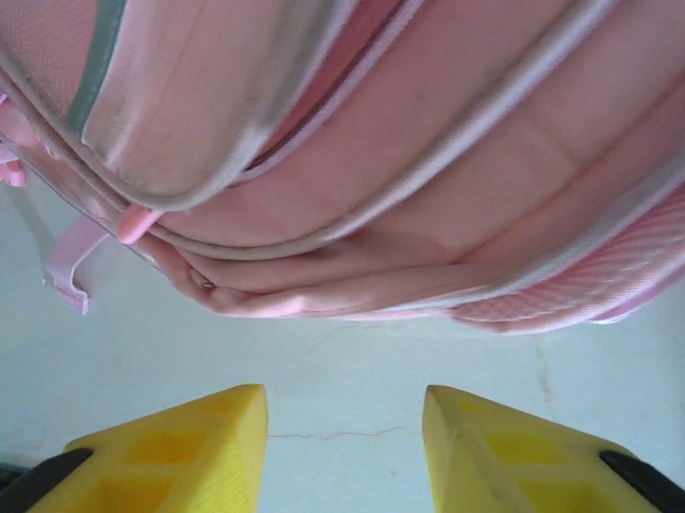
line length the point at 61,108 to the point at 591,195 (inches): 6.7
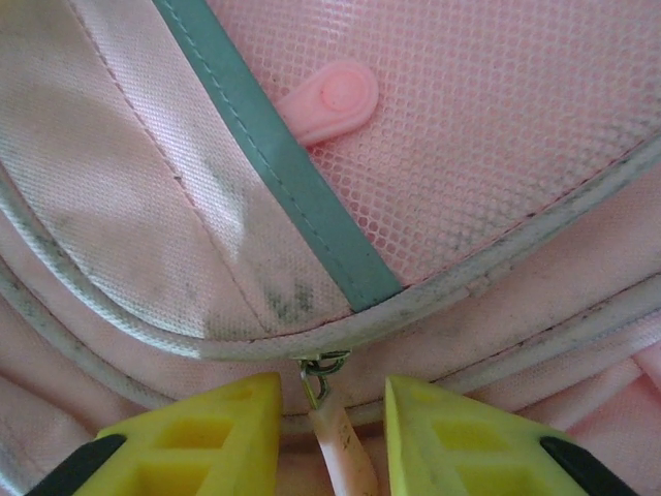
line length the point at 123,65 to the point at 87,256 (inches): 1.7
